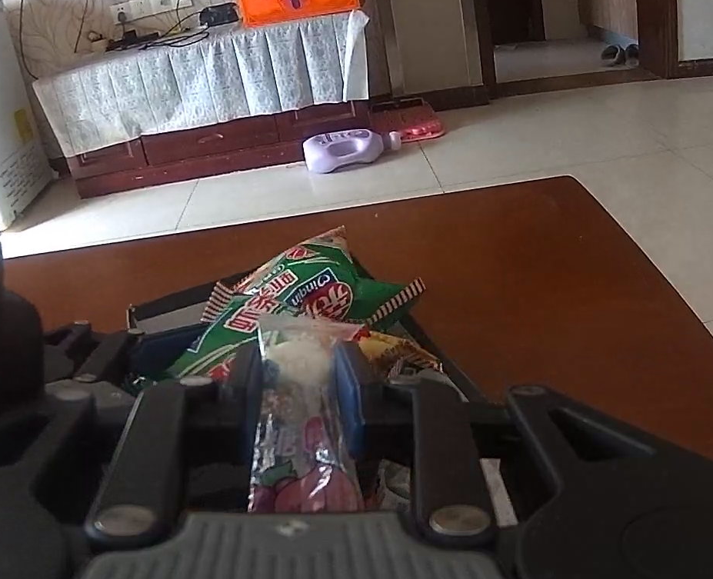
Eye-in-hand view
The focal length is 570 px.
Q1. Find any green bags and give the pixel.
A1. <309, 297>

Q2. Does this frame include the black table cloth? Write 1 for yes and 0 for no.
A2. 0

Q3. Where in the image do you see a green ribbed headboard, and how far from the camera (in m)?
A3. I don't see the green ribbed headboard anywhere in the frame.

